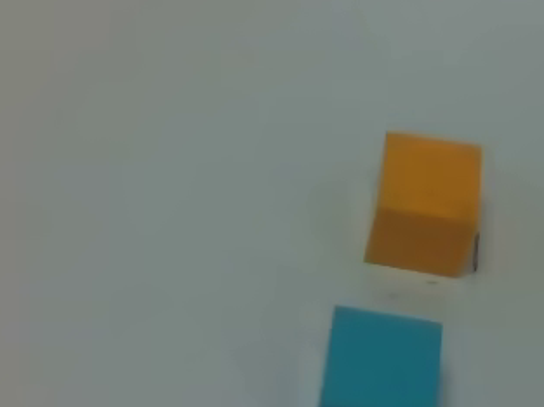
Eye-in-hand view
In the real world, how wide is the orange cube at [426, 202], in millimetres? ~41 mm
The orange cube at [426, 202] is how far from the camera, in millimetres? ~410 mm
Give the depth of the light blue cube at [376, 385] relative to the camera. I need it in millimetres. ~361 mm
